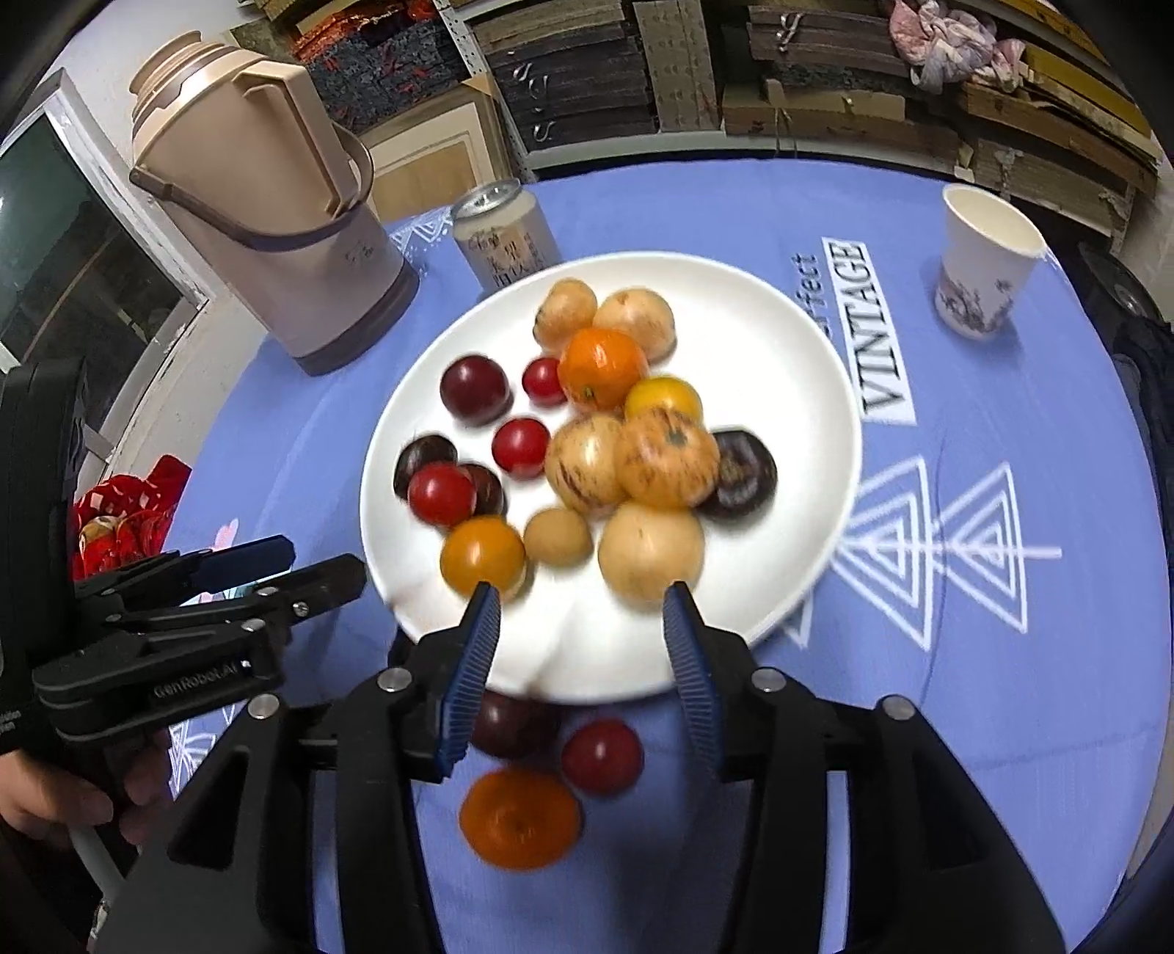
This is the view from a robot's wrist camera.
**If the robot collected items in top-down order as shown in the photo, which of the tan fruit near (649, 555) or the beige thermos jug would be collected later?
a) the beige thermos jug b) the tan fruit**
b

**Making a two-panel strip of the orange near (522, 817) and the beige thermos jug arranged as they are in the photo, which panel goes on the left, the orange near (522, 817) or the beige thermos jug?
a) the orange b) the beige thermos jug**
b

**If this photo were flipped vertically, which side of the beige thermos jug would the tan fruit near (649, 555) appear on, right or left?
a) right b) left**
a

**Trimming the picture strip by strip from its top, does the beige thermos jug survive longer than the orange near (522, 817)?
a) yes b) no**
b

